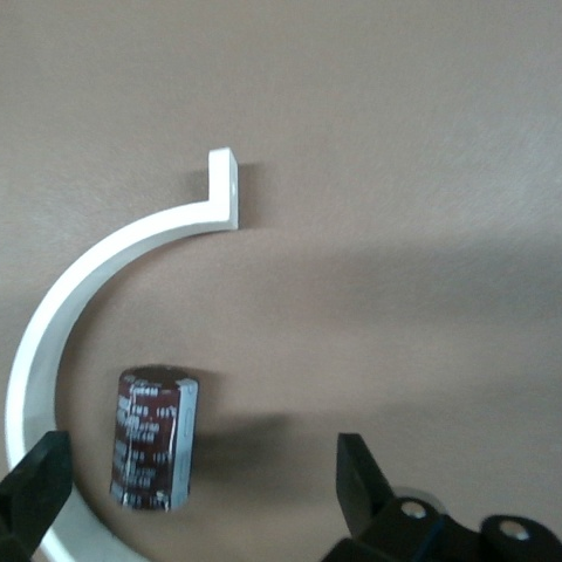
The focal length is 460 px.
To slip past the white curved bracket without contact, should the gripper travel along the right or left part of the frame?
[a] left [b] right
b
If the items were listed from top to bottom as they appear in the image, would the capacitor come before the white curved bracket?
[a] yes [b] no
a
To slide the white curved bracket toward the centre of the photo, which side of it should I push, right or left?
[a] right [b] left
b
